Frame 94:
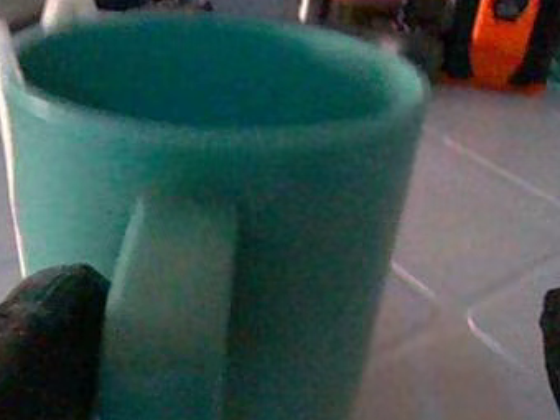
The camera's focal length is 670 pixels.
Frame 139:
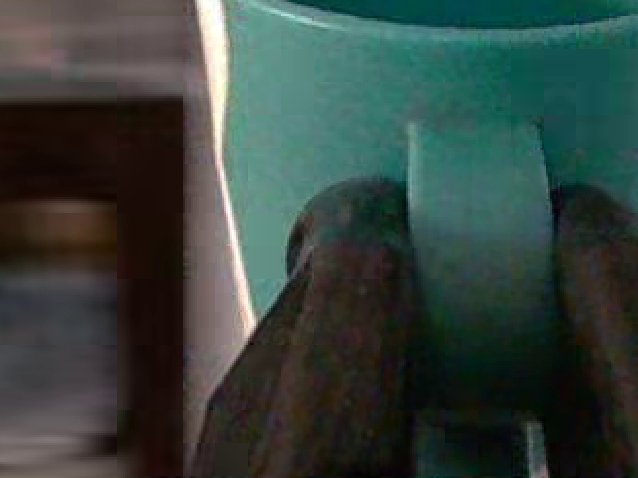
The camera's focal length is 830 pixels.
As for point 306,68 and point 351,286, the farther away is point 306,68.
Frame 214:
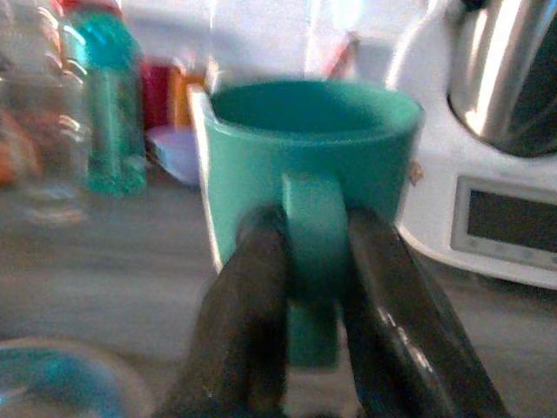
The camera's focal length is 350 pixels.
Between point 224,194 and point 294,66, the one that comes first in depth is point 224,194.
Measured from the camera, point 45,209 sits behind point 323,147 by 0.29 m.
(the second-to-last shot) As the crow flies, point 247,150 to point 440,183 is 0.04 m.
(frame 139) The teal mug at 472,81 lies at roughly 0.09 m from the camera.
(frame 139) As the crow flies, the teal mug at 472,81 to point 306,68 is 0.02 m.
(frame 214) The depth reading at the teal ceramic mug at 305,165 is 0.09 m.
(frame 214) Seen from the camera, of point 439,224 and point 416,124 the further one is point 439,224.
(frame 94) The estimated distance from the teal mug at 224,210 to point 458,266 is 0.18 m.
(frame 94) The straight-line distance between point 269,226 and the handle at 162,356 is 0.04 m.
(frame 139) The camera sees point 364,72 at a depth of 0.09 m.
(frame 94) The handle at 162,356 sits 0.07 m from the camera.
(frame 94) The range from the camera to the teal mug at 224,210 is 0.10 m.
